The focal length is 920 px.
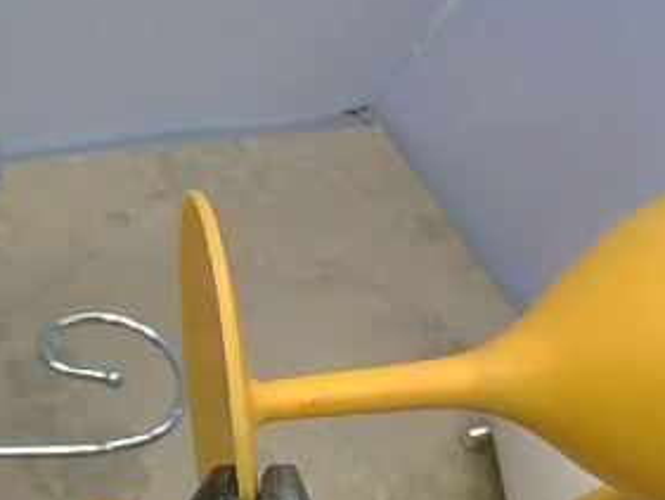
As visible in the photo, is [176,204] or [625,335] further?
[176,204]

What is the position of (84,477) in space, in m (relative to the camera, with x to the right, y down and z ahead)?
(-0.172, 0.157, 0.622)

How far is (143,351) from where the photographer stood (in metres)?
0.716

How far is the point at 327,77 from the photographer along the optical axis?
1015 mm

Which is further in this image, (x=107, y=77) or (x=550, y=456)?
(x=107, y=77)

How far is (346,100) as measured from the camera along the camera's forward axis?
1081mm

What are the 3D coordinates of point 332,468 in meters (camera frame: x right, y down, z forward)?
(0.000, 0.178, 0.741)

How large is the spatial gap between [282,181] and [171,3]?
23.3 cm

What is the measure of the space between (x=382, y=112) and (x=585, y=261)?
978mm

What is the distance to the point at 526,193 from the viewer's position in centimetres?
102.3

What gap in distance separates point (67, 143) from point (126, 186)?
63 millimetres

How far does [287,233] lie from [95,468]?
33.5 cm

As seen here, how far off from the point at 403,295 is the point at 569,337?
77.1 cm

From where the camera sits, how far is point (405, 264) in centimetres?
96.4

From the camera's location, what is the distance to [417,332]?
2.973 ft

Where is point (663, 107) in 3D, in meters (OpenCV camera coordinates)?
(0.319, -0.136, 0.909)

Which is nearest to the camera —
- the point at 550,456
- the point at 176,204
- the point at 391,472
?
the point at 550,456

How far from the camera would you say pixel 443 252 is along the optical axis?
1.010 meters

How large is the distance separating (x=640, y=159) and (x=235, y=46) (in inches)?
16.23

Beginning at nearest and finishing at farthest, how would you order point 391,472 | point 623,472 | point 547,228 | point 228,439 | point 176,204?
point 228,439 → point 623,472 → point 391,472 → point 176,204 → point 547,228

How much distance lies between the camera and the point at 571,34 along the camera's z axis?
0.960 meters

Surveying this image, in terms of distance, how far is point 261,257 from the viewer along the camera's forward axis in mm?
856

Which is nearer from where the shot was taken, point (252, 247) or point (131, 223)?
point (131, 223)
